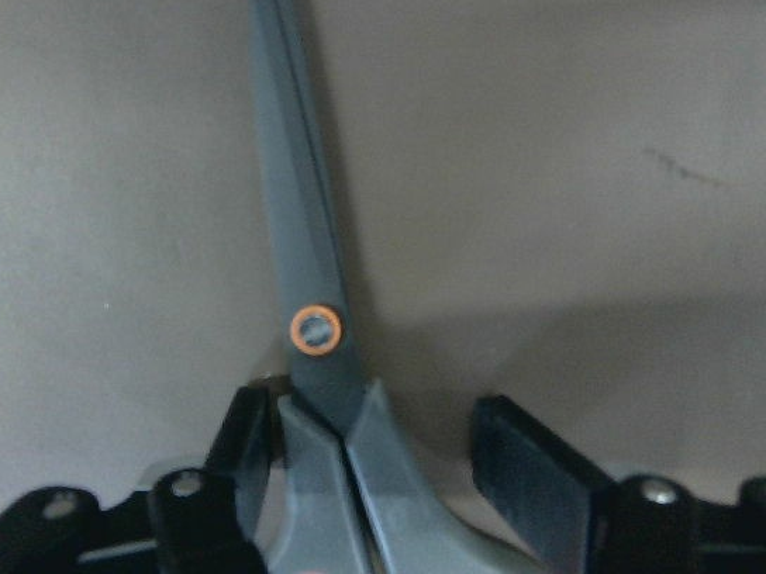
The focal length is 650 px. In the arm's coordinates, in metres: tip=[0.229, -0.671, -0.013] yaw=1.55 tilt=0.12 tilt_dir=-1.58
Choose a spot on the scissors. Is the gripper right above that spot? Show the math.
Scissors: pixel (303, 252)
Spot straight below the gripper: (369, 471)
Offset right in the picture ~ -0.012 m
Offset up in the picture ~ 0.057 m
Picture right, in the arm's axes = (cos(yaw), sin(yaw)) = (cos(1.55), sin(1.55)) = (0.021, 1.000)
Picture up, in the arm's axes = (-sin(yaw), cos(yaw)) = (-1.000, 0.021)
Move = offset right * picture right + offset up * picture up = -0.012 * (0.021, 1.000) + 0.057 * (-1.000, 0.021) = (-0.057, -0.011) m
Goal = tip + move = (0.229, -0.671) + (-0.057, -0.011) = (0.172, -0.682) m
Distance to move = sqrt((-0.057)**2 + (-0.011)**2) = 0.058 m
Lined up (within 0.02 m)? 0.058 >= 0.02, so no
